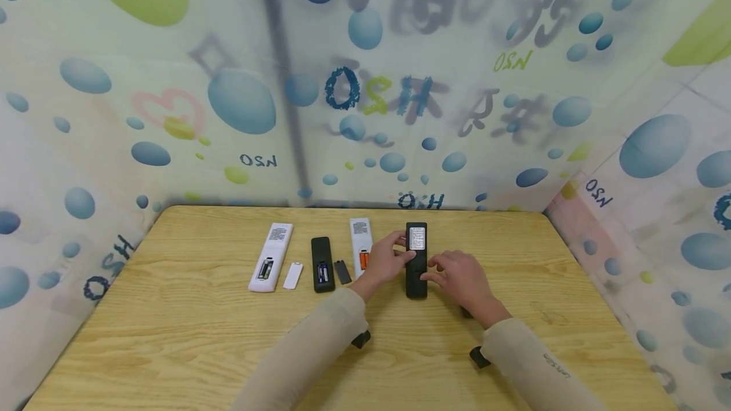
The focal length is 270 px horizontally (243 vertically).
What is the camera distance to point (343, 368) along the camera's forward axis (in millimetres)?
453

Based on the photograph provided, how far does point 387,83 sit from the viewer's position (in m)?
0.489

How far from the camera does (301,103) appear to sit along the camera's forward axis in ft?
1.656

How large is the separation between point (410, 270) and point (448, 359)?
176 millimetres

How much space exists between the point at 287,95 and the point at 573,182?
0.691 meters

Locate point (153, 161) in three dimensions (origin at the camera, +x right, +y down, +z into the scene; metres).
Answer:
(-0.455, -0.106, 0.598)

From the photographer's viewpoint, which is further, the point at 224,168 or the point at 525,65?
the point at 224,168

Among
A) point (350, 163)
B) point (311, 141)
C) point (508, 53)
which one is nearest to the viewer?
point (508, 53)

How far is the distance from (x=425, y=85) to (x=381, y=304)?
467 mm

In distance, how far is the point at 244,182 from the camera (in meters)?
0.655

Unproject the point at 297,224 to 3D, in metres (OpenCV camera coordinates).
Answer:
(-0.164, 0.052, 0.665)

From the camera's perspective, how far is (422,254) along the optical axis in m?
0.551

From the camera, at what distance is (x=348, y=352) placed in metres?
0.475

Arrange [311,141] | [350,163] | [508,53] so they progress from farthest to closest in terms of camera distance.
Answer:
1. [350,163]
2. [311,141]
3. [508,53]

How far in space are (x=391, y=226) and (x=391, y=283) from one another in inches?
6.52

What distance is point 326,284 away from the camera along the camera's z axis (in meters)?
0.550

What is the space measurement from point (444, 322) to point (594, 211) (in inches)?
17.13

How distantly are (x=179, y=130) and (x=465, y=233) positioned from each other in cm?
68.0

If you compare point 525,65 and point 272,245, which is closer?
point 525,65

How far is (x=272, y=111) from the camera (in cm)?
50.9

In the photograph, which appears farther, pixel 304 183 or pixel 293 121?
pixel 304 183

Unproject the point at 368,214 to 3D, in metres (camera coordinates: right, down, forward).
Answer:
(0.007, 0.026, 0.706)

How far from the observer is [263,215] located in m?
0.681
